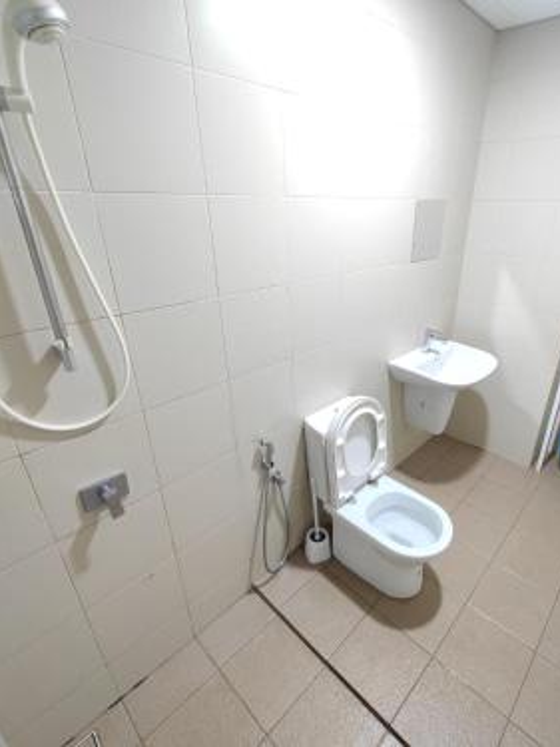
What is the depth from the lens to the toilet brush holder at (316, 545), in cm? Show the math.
Edge pixels: (317, 526), (317, 565)
True span across the view ≈ 17.6 cm
Span in pixels = 565 - 526 = 39 px
Focal length ≈ 390 px
Depth = focal length × true span / span in pixels = 390 × 17.6 / 39 = 176.0 cm
